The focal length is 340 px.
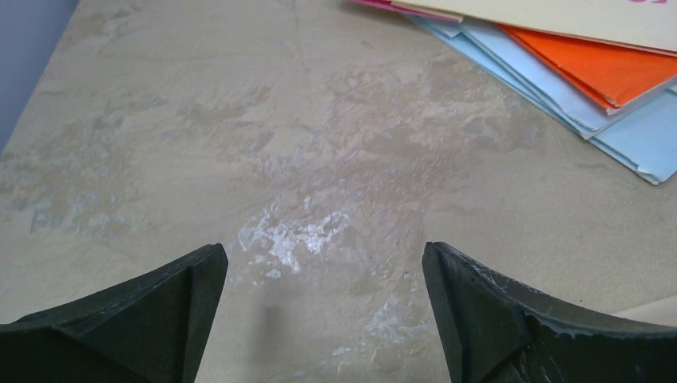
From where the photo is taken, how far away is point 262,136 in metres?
0.236

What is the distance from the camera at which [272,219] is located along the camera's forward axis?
0.678 ft

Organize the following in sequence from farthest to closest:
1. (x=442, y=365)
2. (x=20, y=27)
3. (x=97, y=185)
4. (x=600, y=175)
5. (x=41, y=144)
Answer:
(x=20, y=27), (x=41, y=144), (x=97, y=185), (x=600, y=175), (x=442, y=365)

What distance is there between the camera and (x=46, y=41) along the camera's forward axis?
34.4 centimetres

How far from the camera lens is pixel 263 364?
0.171 m

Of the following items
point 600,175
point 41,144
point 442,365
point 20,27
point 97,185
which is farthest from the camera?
point 20,27

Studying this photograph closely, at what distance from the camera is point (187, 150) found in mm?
238

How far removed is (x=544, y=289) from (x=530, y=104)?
12.0 cm

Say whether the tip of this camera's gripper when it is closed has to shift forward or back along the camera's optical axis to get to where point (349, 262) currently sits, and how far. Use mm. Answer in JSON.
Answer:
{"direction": "forward", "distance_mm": 41}

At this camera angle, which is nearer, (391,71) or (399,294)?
(399,294)

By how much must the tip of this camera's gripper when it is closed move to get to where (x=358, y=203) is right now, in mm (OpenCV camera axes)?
(17, -20, 57)

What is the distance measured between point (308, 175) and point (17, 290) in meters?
0.188

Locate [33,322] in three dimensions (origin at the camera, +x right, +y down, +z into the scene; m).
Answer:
(-0.062, 0.025, 0.067)

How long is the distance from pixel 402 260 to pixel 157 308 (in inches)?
4.88

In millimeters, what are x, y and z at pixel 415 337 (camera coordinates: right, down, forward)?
(35, 70, 168)

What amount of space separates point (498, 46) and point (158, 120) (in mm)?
249

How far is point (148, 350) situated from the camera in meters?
0.091

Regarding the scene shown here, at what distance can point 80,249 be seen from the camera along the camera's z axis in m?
0.213

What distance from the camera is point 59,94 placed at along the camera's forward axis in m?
0.281

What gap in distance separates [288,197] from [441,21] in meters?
0.175

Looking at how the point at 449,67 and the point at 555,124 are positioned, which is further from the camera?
the point at 449,67

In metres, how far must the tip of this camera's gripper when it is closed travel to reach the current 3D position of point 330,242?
0.048

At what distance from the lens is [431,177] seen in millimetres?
207

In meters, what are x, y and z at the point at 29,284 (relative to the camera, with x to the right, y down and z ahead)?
(-0.190, 0.054, 0.205)

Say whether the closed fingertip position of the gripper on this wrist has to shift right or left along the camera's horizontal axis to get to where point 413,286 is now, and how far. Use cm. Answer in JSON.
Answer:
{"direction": "right", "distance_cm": 4.4}
